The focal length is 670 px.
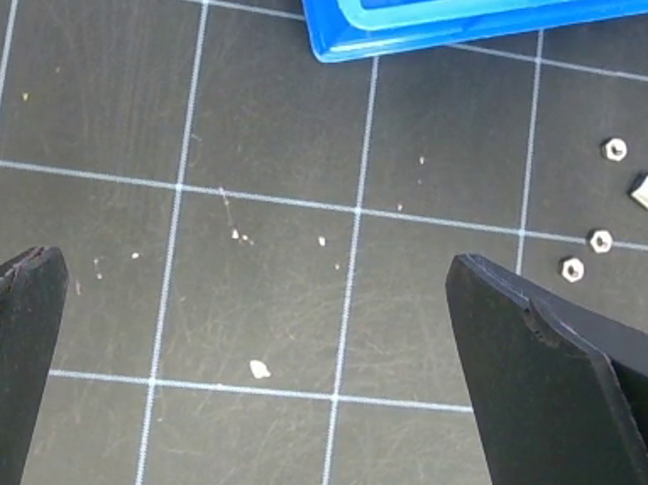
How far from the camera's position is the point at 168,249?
1.203 feet

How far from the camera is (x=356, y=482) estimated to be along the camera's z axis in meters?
0.395

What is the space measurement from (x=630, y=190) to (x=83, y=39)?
0.345 metres

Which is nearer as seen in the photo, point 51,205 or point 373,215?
point 51,205

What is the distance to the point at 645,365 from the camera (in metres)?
0.086

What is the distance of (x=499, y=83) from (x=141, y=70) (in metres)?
0.217

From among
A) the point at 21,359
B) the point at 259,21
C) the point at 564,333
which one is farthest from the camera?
the point at 259,21

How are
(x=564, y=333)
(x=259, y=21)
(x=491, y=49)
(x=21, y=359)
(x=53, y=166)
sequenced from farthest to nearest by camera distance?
(x=491, y=49), (x=259, y=21), (x=53, y=166), (x=21, y=359), (x=564, y=333)

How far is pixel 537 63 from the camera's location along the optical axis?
41.7 centimetres

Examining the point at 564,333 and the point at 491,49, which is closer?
the point at 564,333

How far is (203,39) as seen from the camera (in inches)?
14.49

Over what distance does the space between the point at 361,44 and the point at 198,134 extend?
0.103 metres

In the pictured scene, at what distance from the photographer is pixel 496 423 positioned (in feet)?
0.416

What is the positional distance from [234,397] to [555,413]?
0.295m

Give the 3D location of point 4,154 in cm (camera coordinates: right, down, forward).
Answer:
(-17.3, -4.7, 34.4)

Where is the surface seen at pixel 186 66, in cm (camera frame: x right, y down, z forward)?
(-7.8, -10.0, 36.6)

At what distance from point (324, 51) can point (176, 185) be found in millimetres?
112

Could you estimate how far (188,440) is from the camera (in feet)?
1.220

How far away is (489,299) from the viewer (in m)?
0.127

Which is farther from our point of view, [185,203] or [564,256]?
[564,256]

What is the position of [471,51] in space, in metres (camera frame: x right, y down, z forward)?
(0.090, -0.117, 0.406)

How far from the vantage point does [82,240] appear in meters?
0.355

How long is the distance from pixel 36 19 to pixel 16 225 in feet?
0.375
